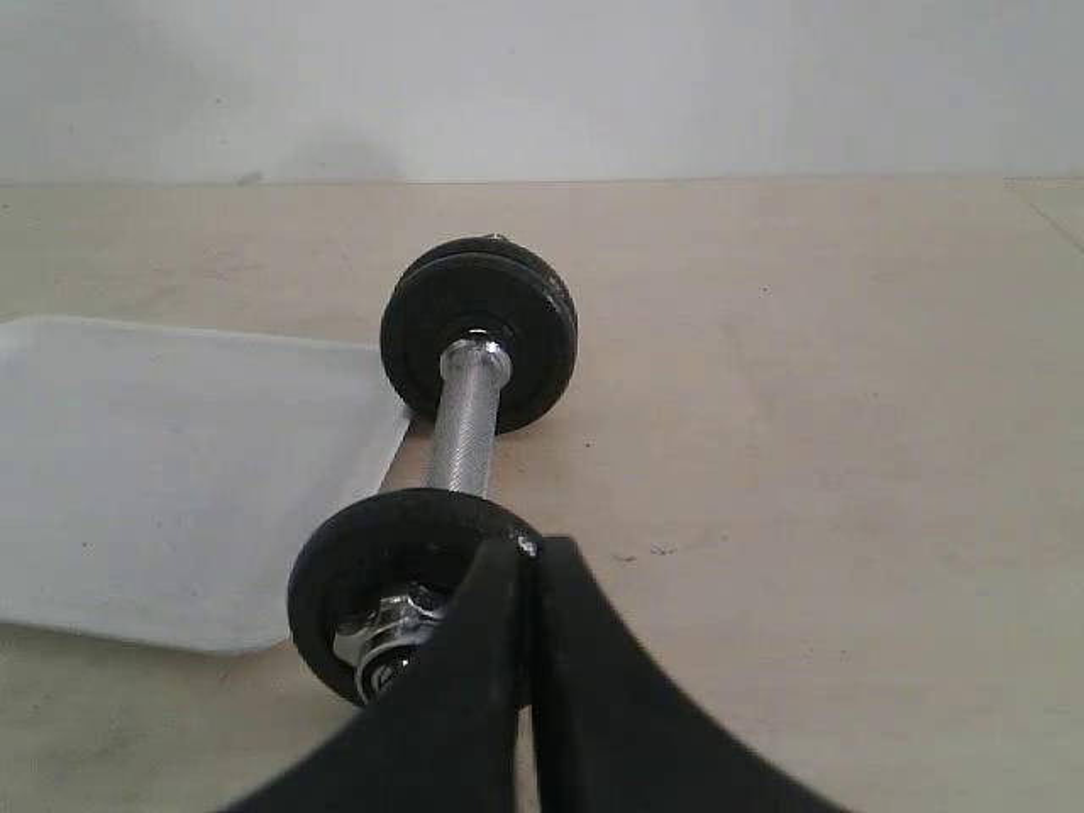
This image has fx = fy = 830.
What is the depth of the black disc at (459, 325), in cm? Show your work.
Actual span: about 8.9 cm
Endpoints: (385, 311), (575, 349)
Span in the image = sqrt((575 - 385)^2 + (349 - 311)^2) = 194 px
Distance from the camera = focal length * actual span / span in the image = 830 * 8.9 / 194 = 38.1 cm
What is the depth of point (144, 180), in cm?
67.0
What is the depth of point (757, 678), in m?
0.302
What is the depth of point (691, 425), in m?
0.417
